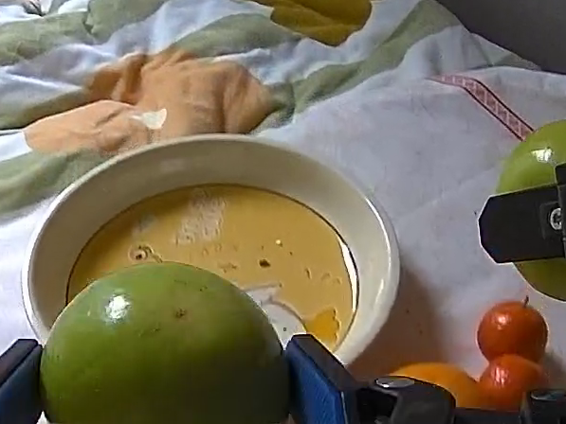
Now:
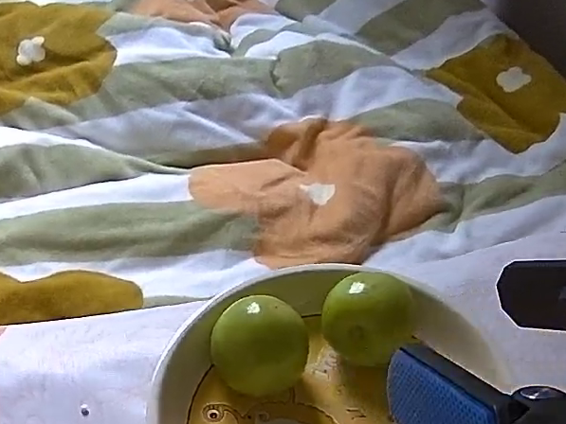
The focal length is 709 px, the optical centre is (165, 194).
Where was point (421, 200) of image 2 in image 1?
[252, 103]
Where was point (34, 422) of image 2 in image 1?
out of view
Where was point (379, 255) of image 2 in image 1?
hidden
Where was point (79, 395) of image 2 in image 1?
out of view
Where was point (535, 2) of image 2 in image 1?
out of view
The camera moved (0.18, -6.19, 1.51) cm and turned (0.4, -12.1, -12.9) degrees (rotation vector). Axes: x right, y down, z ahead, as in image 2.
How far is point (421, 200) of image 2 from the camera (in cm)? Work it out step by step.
Same point in image 1: (252, 103)
Lens distortion: too large to triangulate
Estimated depth ≈ 76.6 cm
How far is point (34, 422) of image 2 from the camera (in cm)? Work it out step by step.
Same point in image 1: out of view, so can't triangulate
Estimated depth ≈ 38.9 cm
